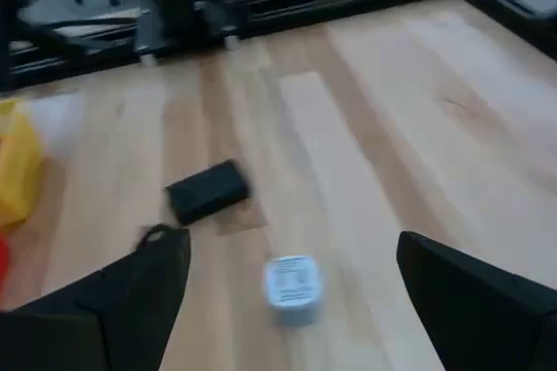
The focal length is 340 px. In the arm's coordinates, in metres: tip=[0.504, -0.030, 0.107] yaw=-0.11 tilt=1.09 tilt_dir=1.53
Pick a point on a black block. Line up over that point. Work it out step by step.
Black block: at (213, 190)
Where the gripper would land: (308, 350)
Gap right in the picture ≈ -0.065 m
Gap up in the picture ≈ 0.115 m
Picture right, in the arm's axes = (cos(yaw), sin(yaw)) = (cos(-0.11), sin(-0.11)) = (0.994, -0.110)
Picture up, in the arm's axes = (-sin(yaw), cos(yaw)) = (0.110, 0.994)
Move = gap right * picture right + gap up * picture up = -0.065 * (0.994, -0.110) + 0.115 * (0.110, 0.994) = (-0.052, 0.121) m
Target = tip + move = (0.504, -0.030) + (-0.052, 0.121) = (0.452, 0.091) m
Length of the move = sqrt((-0.052)^2 + 0.121^2) = 0.132 m
Lined up before the move (within 0.02 m)? 0.132 >= 0.02, so no
